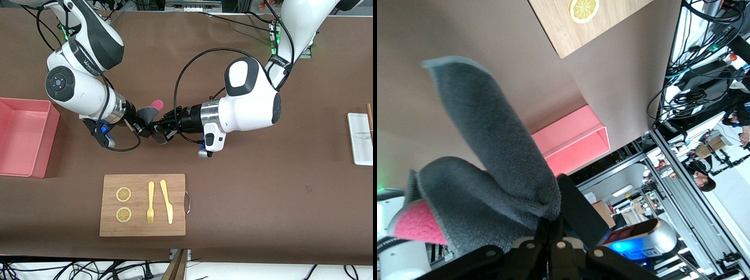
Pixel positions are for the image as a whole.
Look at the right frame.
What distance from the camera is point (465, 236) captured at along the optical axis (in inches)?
6.35

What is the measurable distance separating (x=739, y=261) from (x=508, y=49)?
128.9cm

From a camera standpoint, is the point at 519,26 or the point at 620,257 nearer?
the point at 620,257

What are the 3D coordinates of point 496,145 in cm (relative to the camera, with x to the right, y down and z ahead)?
(-5.5, 0.2, 18.0)

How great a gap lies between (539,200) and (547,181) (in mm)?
15

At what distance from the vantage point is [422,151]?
59.0 centimetres

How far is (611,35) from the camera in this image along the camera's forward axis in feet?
1.729

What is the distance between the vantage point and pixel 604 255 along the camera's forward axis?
4.20 inches

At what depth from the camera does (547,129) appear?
757mm

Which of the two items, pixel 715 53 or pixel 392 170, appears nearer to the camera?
pixel 392 170

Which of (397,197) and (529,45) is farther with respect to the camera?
(397,197)

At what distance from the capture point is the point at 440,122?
527 millimetres

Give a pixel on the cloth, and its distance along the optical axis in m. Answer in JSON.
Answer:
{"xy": [487, 163], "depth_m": 0.182}

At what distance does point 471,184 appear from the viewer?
0.182 meters

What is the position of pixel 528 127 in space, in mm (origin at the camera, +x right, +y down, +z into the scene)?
(-117, -49, 714)

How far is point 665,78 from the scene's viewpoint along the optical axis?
862mm

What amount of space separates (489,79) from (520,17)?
0.253m

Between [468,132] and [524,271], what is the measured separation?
0.438 feet
